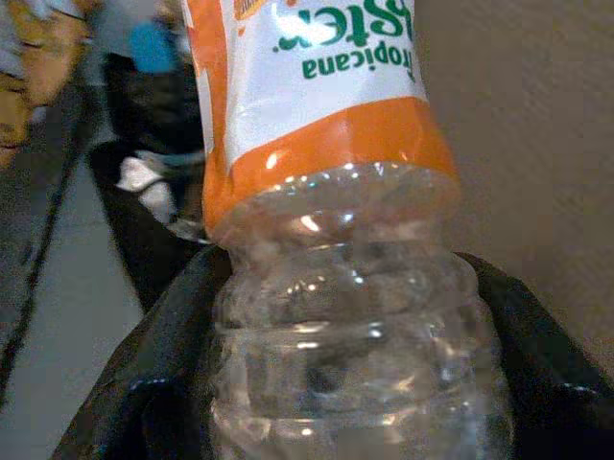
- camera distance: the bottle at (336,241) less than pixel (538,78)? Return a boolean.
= true
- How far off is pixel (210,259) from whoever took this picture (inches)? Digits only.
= 3.0
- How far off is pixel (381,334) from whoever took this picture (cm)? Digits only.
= 6.3
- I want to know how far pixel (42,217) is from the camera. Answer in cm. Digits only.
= 82.0
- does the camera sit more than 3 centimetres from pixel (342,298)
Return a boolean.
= true
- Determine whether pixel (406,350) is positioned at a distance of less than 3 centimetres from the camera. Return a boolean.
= false
